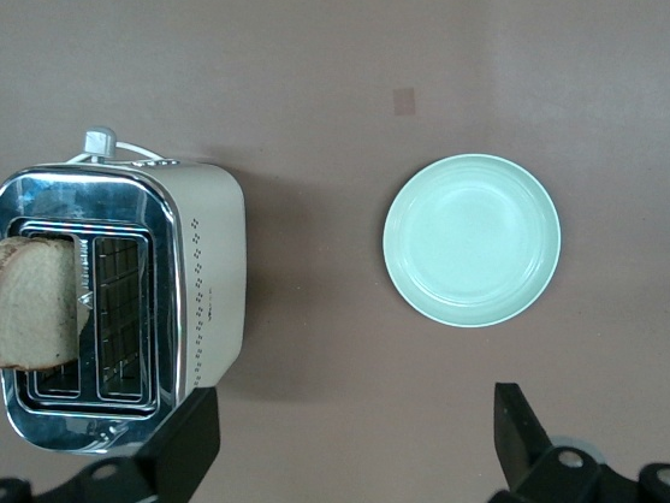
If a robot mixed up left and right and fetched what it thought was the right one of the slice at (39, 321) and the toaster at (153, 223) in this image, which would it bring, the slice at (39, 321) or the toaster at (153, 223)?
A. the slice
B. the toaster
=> A. the slice
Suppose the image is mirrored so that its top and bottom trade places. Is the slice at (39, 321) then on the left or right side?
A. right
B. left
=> B. left
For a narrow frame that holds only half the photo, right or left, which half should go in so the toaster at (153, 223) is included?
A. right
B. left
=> B. left
